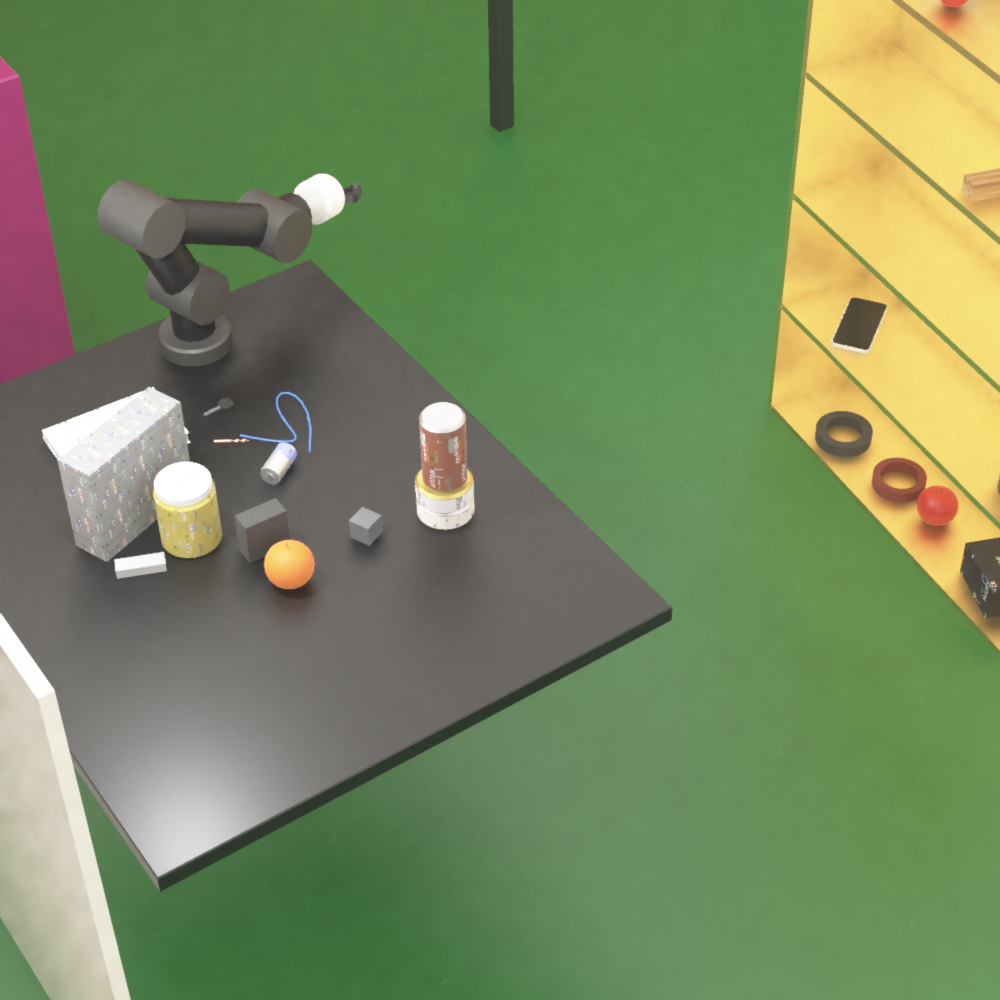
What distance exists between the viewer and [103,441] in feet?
9.49

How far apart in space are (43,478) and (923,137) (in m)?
1.58

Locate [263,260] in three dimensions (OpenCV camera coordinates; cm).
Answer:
(-53.2, -53.8, 457.2)

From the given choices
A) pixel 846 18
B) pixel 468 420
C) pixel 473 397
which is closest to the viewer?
pixel 468 420

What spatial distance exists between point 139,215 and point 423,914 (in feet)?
3.93

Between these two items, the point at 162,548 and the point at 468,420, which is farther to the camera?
the point at 468,420

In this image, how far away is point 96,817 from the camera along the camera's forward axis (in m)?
3.44

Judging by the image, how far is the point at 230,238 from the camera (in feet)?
10.43

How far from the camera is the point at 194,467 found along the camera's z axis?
293.0 centimetres

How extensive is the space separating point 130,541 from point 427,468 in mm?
454

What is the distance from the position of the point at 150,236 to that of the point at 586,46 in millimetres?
2430

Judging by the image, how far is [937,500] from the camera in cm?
385.7

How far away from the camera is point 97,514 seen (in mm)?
2894

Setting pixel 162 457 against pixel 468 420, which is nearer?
pixel 162 457

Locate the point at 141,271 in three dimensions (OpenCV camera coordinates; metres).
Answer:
(-0.802, -0.511, 4.548)

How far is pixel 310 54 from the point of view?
5.21 meters

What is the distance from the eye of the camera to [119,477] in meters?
2.90
